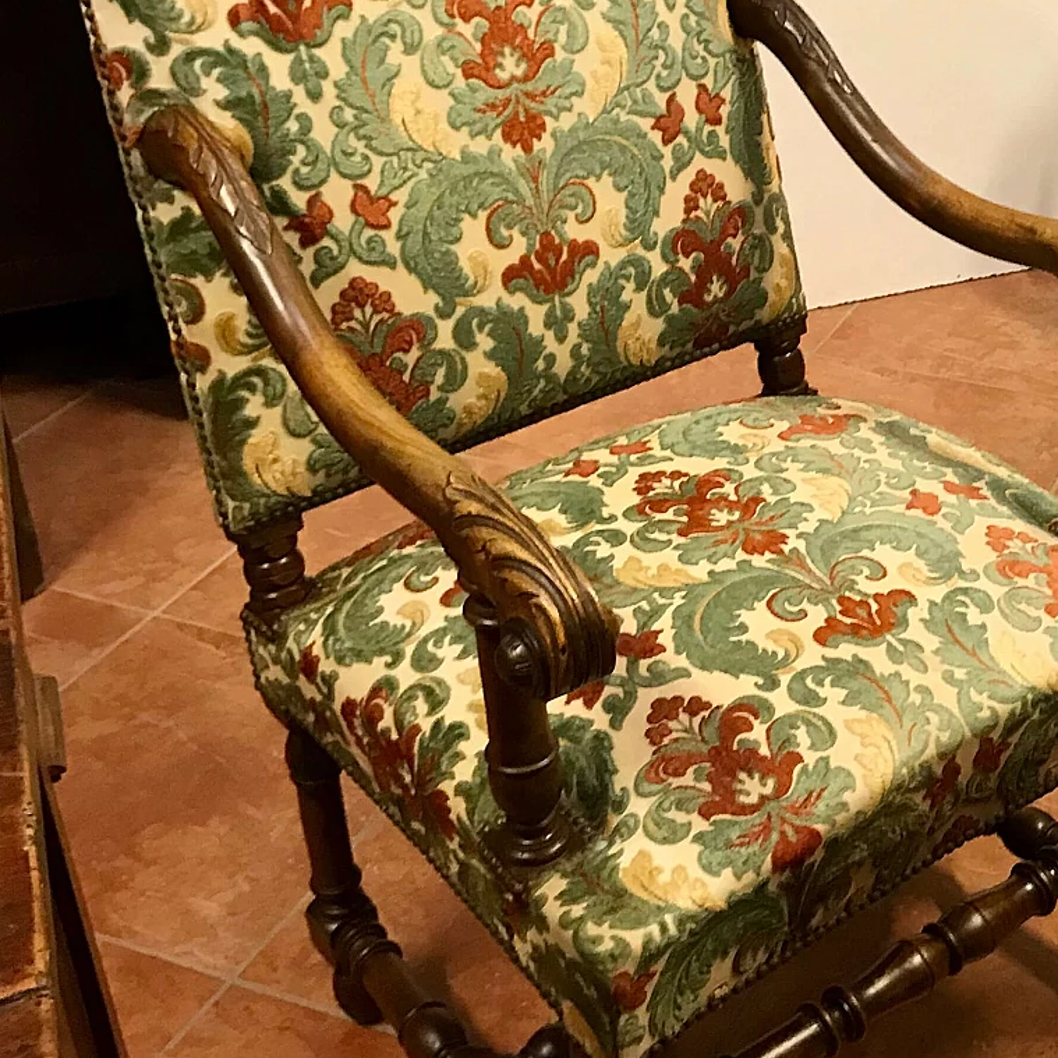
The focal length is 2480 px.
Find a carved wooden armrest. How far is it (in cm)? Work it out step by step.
Position in the image: (384, 437)
Endpoints: (151, 119), (588, 680)
Apparent size = sqrt((588 - 151)^2 + (680 - 119)^2) = 711 px
True size ≈ 49.5 cm
Depth = focal length * true size / apparent size = 2480 * 49.5 / 711 = 172.7 cm
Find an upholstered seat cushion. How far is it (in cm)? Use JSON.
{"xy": [757, 692], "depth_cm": 184.4}
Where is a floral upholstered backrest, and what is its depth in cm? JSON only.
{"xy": [428, 35], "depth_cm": 198.4}
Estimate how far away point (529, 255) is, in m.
2.062
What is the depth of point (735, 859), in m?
1.749
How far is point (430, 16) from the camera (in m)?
1.984
